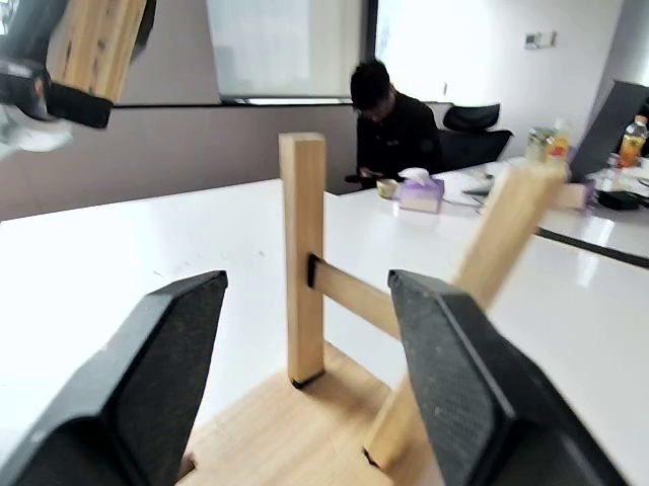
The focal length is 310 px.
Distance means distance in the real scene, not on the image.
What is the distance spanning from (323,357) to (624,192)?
100.7 centimetres

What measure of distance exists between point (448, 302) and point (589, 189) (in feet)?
3.199

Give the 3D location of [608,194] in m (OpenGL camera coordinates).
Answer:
(0.756, 0.171, -0.799)

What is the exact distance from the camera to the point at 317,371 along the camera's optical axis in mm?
282

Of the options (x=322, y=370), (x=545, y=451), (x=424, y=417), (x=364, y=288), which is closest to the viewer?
(x=545, y=451)

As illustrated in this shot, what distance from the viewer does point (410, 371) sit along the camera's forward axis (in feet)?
0.290

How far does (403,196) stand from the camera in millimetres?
777

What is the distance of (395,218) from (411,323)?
2.201 ft

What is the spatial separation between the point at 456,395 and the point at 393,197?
81.0 cm

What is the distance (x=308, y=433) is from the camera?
0.234m

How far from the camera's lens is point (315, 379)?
0.281 m

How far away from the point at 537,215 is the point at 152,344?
0.515ft

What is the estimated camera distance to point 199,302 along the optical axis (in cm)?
8.3

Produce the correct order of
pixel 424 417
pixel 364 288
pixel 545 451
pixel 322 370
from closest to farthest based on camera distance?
pixel 545 451 < pixel 424 417 < pixel 364 288 < pixel 322 370

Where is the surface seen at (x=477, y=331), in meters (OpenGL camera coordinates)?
(0.032, -0.015, -0.063)

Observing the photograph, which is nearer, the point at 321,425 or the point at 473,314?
the point at 473,314

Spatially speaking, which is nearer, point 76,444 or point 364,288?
point 76,444

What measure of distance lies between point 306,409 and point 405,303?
0.649ft

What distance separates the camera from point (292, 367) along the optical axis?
0.273 metres

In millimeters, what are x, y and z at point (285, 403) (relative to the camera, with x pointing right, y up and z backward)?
(-28, -120, -257)

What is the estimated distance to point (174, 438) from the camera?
7.0 cm

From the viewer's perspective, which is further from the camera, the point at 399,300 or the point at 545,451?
the point at 399,300

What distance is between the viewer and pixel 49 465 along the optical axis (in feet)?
0.150
